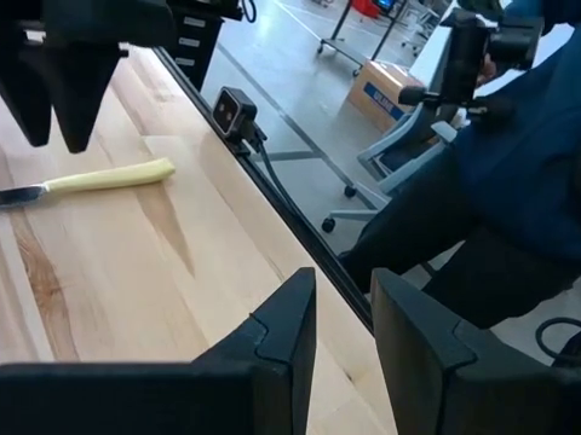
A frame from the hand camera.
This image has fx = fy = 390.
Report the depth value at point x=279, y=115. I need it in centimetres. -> 236.6 centimetres
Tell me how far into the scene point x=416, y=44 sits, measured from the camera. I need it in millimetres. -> 3857 millimetres
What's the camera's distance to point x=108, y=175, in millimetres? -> 353 millimetres
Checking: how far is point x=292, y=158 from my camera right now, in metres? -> 2.051 metres
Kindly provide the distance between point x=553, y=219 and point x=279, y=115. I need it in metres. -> 1.990 metres
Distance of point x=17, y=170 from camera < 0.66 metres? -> Yes
